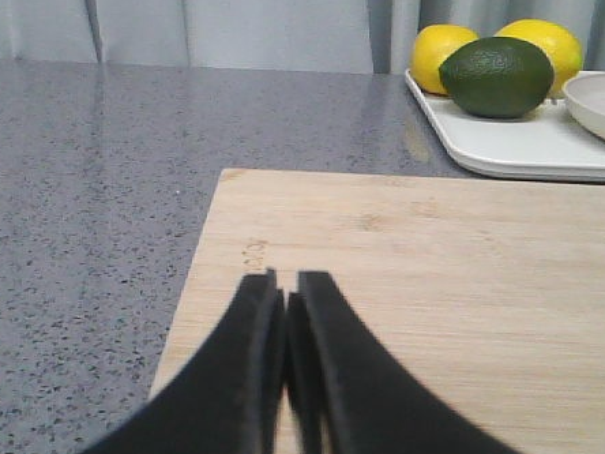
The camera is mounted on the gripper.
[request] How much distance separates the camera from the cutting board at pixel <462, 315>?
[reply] Roughly 0.265 m.
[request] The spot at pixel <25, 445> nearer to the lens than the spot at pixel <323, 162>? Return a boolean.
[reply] True
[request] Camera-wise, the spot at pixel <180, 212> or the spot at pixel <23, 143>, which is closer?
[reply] The spot at pixel <180, 212>.
